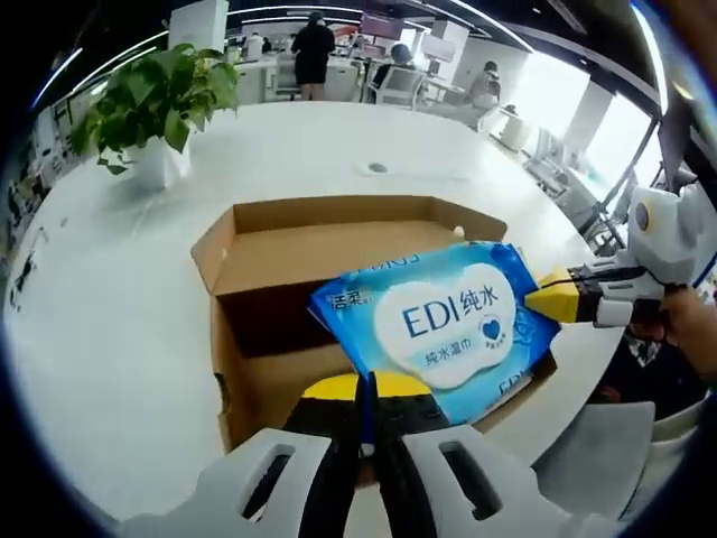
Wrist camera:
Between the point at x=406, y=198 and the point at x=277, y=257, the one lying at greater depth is the point at x=406, y=198.
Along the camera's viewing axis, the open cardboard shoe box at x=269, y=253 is 8.8 inches out.
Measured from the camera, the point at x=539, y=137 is 75.5 inches away.
